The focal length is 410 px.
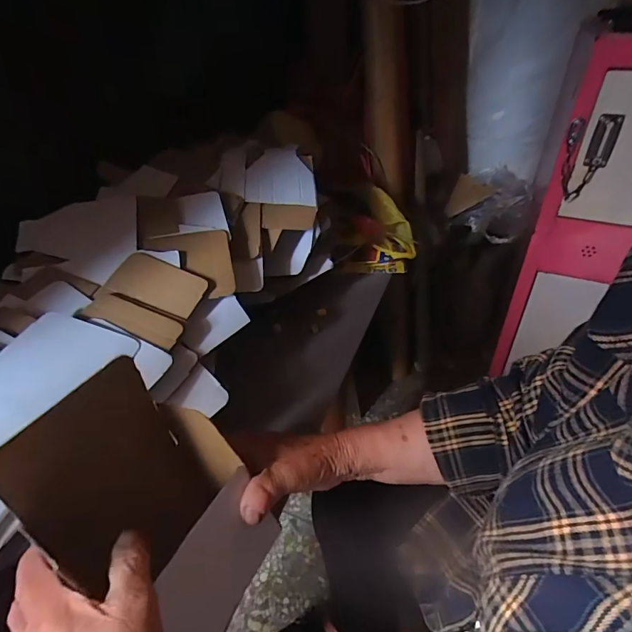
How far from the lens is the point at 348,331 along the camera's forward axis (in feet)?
2.089

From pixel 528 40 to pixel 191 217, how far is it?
47.22 inches

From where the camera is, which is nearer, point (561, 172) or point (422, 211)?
point (561, 172)

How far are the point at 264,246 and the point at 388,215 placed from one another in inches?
15.17

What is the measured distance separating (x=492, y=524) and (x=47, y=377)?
0.388 meters

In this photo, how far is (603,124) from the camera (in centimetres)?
70.9

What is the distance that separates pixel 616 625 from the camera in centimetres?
15.7

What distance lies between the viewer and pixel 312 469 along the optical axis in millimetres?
339

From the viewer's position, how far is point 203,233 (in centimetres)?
54.9

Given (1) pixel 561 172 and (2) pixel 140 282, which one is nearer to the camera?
(2) pixel 140 282

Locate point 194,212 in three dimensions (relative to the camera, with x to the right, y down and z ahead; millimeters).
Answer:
(-168, -143, 563)

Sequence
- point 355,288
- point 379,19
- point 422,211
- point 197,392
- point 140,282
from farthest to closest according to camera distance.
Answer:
point 422,211 > point 379,19 > point 355,288 > point 140,282 > point 197,392

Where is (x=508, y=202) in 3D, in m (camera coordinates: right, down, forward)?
(0.525, -0.311, 1.116)

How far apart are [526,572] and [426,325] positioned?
3.603ft

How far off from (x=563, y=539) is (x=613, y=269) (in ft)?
2.600

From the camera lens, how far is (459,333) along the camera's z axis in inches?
51.16

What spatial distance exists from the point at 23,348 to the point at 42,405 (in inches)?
2.80

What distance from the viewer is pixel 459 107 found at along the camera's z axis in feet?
4.793

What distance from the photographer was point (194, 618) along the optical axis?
309 mm

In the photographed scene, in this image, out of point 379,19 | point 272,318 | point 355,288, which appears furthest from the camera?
point 379,19

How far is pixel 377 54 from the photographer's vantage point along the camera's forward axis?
3.366 ft

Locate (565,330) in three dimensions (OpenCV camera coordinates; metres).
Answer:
(0.532, 0.029, 0.875)

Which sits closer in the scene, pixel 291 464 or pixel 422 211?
pixel 291 464
